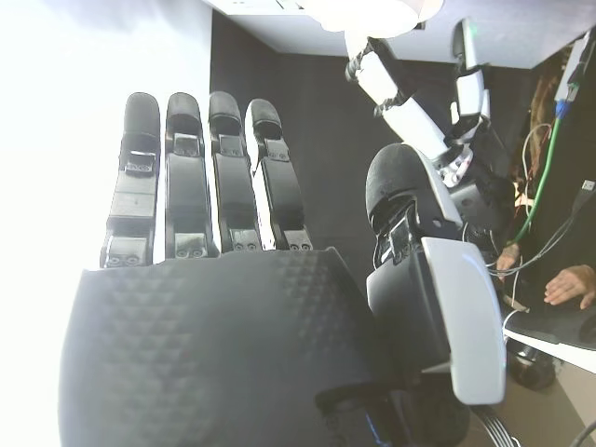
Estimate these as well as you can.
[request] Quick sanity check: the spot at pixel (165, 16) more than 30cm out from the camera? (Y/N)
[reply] Y
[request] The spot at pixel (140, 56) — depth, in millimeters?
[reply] 493mm
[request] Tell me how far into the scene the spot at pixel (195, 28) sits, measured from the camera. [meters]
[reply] 0.567m
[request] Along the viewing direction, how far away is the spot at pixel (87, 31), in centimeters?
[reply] 42.6cm
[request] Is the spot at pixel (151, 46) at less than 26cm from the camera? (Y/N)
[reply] N
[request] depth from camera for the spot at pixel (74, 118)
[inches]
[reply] 16.9in
